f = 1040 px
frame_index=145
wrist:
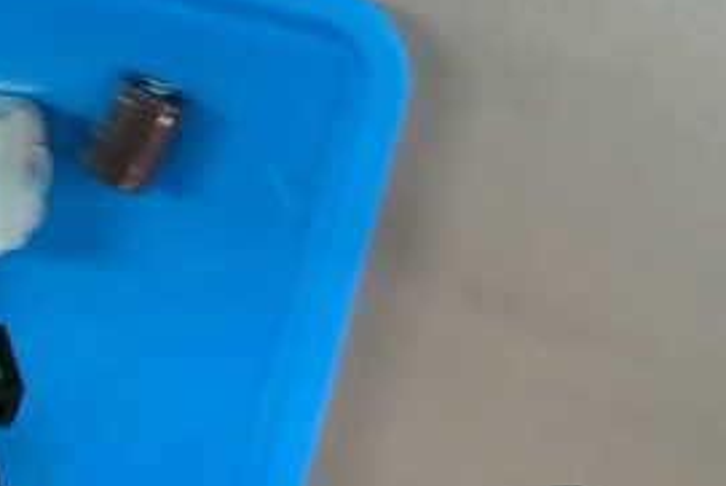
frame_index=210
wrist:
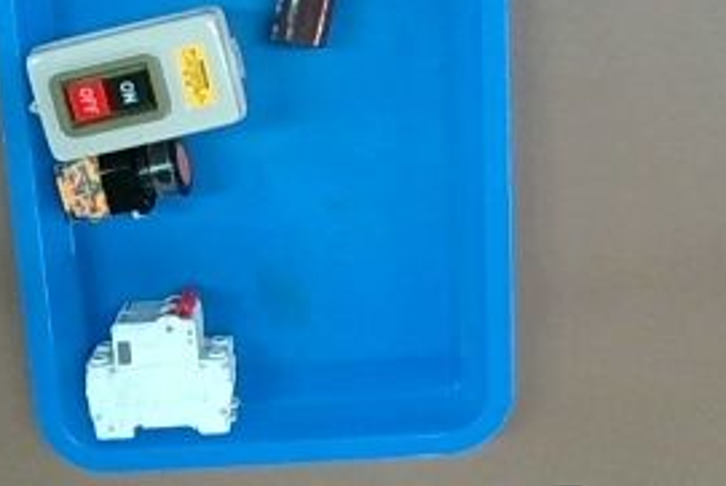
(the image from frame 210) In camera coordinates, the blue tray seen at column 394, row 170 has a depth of 57 cm.
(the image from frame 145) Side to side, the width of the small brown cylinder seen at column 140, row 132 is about 3 cm.
